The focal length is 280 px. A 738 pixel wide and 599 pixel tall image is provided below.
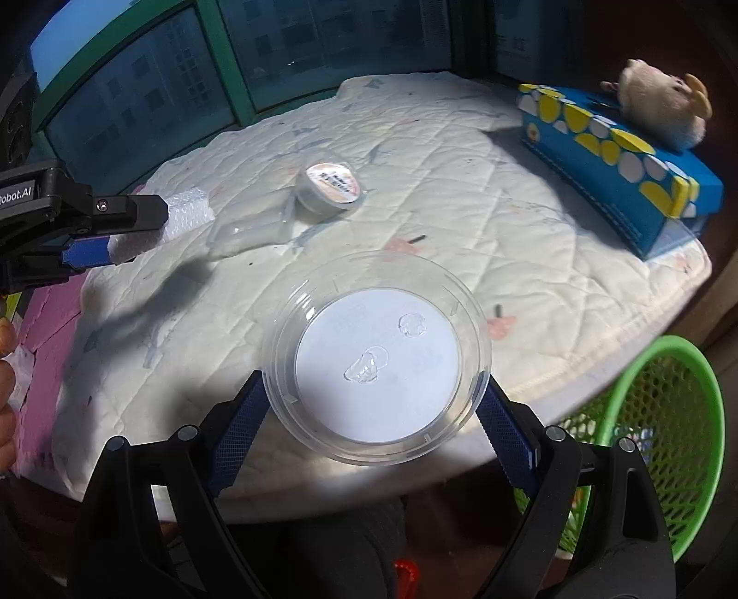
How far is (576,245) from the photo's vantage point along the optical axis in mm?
184

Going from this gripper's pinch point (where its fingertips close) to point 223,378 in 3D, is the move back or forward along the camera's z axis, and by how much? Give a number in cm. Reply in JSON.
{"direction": "forward", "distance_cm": 4.4}

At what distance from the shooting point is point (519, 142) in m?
0.294

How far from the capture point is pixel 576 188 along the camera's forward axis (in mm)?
221

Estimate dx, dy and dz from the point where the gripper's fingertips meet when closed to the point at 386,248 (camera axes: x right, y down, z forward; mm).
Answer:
(11, -75, 89)

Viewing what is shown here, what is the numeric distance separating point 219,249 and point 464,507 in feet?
2.372

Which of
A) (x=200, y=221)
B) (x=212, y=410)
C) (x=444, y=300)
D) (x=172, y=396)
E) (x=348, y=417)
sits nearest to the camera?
(x=212, y=410)

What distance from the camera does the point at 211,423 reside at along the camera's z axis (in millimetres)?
74

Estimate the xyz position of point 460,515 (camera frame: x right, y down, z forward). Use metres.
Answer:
(0.214, 0.526, 0.509)

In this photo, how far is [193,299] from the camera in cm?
22.6

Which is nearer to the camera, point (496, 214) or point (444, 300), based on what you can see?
point (444, 300)

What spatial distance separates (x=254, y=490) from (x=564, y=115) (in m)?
0.389

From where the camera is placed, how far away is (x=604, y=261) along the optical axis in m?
0.169

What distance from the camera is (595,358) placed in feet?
0.439

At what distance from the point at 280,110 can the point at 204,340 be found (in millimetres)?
624

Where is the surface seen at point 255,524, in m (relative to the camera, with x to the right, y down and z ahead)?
(-0.071, 0.140, 0.122)

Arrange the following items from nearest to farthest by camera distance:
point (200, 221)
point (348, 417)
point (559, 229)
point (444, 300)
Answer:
point (348, 417)
point (444, 300)
point (200, 221)
point (559, 229)

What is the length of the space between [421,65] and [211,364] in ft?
2.726

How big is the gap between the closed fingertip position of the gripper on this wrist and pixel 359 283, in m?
0.044

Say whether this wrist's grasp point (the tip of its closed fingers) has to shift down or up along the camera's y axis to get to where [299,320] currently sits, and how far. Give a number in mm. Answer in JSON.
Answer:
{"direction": "up", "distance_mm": 26}

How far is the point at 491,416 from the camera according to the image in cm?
9.1

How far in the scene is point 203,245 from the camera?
0.899 feet

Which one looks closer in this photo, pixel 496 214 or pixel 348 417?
pixel 348 417

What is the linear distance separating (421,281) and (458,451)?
92 millimetres

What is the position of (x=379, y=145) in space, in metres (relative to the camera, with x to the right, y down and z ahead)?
(0.011, -0.197, 0.333)

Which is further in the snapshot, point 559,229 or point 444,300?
point 559,229

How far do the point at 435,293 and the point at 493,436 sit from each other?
0.067 meters
